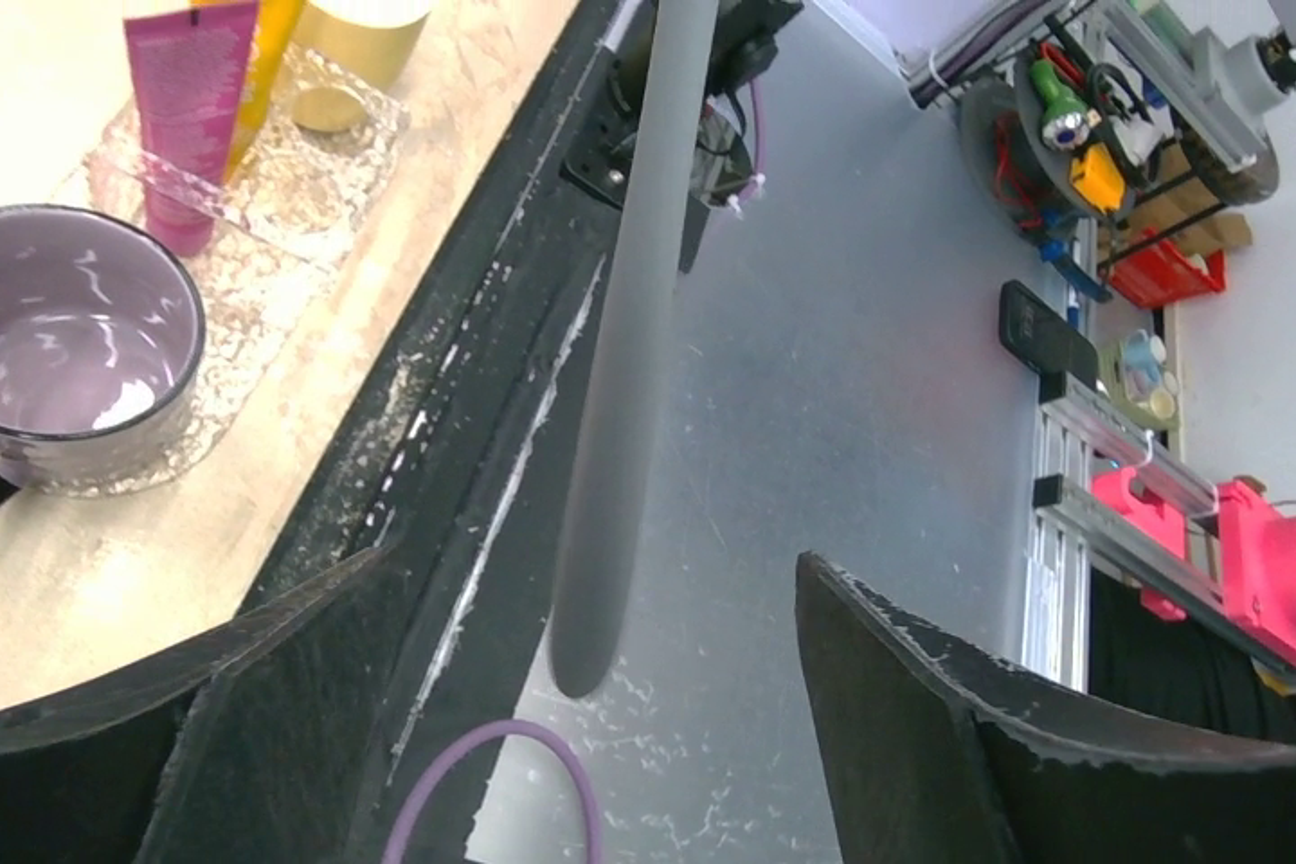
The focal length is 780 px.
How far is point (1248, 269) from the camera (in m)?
2.564
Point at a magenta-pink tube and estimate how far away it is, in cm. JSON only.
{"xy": [189, 45], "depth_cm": 26.5}
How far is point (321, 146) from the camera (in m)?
0.350
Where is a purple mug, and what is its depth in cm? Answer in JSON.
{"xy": [45, 301], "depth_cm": 31.4}
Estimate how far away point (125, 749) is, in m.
0.067
